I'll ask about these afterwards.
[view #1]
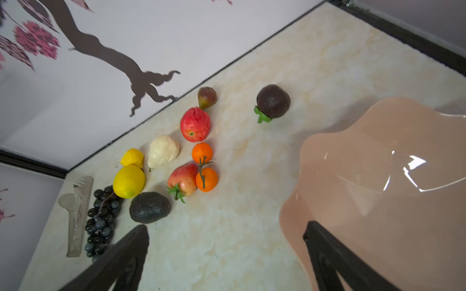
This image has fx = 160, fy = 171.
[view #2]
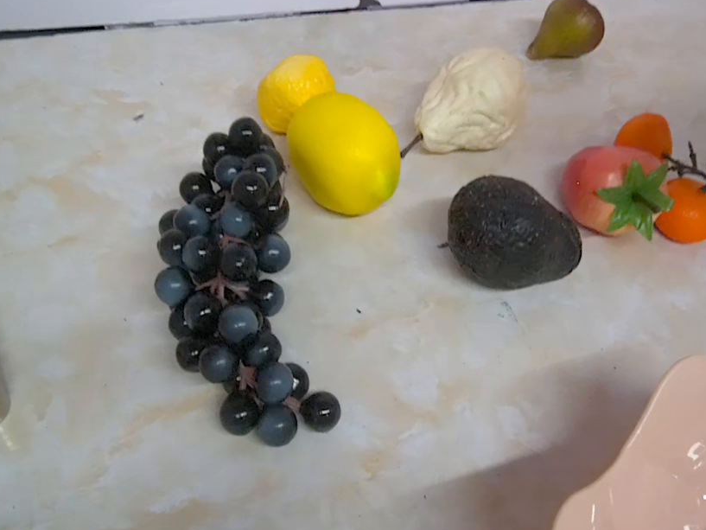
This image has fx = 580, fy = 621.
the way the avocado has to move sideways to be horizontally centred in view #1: right.
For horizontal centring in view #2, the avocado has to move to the left.
